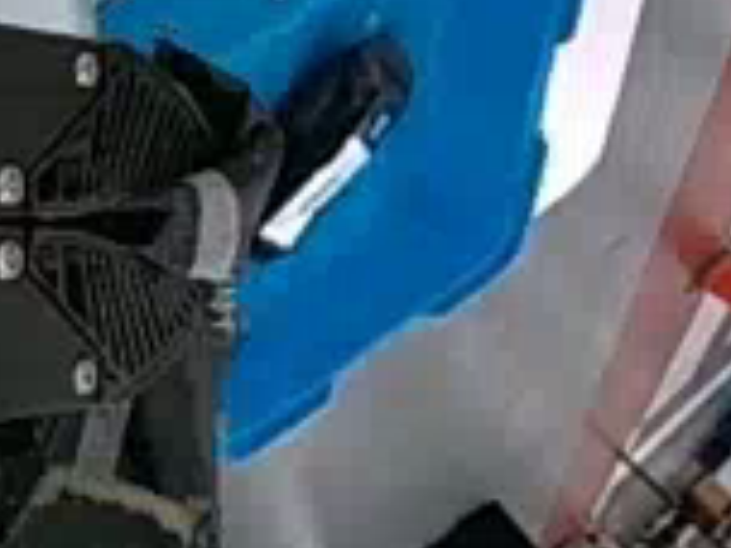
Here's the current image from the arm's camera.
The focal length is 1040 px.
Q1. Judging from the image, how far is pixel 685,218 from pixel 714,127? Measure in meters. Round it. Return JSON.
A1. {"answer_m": 0.59}

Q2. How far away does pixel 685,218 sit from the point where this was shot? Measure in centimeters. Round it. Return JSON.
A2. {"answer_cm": 398}

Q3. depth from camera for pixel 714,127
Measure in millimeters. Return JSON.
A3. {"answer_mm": 3468}

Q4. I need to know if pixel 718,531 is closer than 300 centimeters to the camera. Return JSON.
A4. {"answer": false}

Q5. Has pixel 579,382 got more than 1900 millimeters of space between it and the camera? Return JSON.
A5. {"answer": true}

